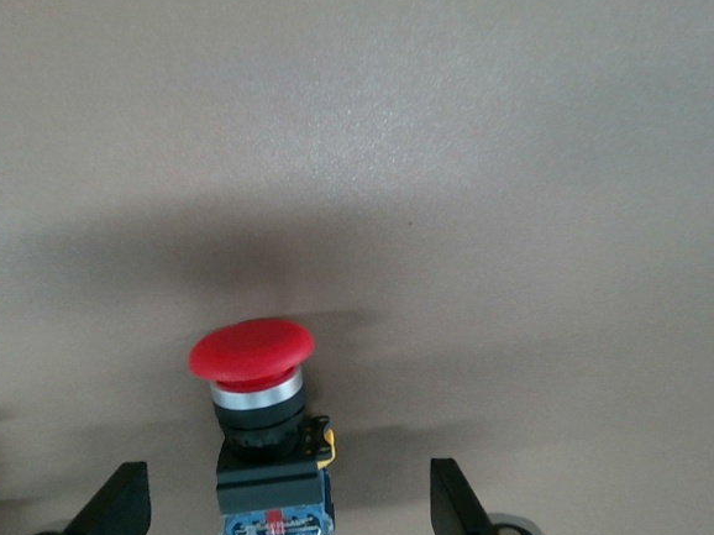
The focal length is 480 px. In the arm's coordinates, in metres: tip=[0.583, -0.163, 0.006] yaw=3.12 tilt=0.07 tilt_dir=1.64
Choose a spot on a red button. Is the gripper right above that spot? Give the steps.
Red button: pixel (253, 440)
Spot straight below the gripper: (290, 468)
Error right in the picture: about -0.010 m
Error up in the picture: about 0.016 m
Picture right, in the arm's axes = (cos(yaw), sin(yaw)) = (cos(3.12), sin(3.12)) = (-1.000, 0.022)
Picture up, in the arm's axes = (-sin(yaw), cos(yaw)) = (-0.022, -1.000)
Move = error right * picture right + error up * picture up = -0.010 * (-1.000, 0.022) + 0.016 * (-0.022, -1.000) = (0.010, -0.016) m
New position = tip + move = (0.583, -0.163) + (0.010, -0.016) = (0.593, -0.179) m
Distance to move = sqrt(0.010^2 + (-0.016)^2) = 0.019 m
Lined up (within 0.02 m)? 0.019 < 0.02, so yes
